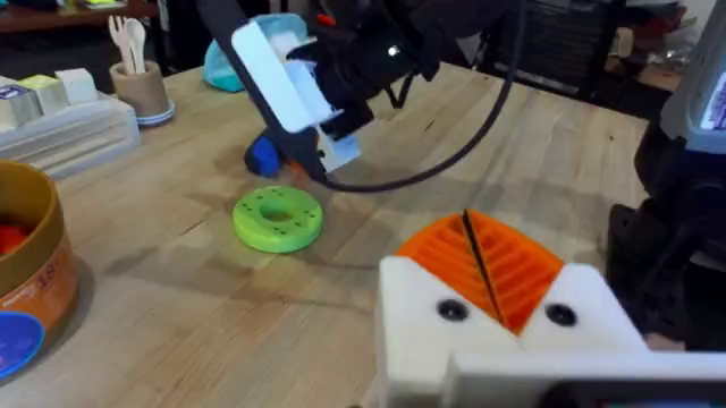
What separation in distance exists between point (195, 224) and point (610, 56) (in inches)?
70.08

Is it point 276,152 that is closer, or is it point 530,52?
point 276,152

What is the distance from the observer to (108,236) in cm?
38.7

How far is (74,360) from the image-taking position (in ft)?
0.95

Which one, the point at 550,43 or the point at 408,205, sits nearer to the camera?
the point at 408,205

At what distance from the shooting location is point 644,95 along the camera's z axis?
5.498ft

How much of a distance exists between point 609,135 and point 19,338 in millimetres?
827

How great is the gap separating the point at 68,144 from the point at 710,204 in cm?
62.4

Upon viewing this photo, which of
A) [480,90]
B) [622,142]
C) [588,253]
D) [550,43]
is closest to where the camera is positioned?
[588,253]

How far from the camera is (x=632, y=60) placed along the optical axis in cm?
166.9

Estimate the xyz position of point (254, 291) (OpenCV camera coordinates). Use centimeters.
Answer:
(-9.1, 7.2, 35.6)

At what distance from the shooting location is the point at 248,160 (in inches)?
19.14

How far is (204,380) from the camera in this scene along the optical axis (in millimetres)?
289

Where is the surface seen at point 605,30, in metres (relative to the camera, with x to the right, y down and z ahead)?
(0.837, -0.608, 1.407)

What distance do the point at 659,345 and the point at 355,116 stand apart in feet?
1.08

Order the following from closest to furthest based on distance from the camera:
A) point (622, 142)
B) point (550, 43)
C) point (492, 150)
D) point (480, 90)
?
point (492, 150) < point (622, 142) < point (480, 90) < point (550, 43)

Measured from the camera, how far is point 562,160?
2.055 feet

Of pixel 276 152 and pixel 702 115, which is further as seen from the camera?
pixel 276 152

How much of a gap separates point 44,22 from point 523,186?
1368 mm

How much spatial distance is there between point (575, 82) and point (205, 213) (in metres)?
1.54

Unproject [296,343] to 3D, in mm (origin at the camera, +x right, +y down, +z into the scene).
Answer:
(-49, 106, 320)

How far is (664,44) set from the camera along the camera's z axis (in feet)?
5.76

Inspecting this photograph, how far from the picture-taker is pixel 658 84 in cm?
163.8
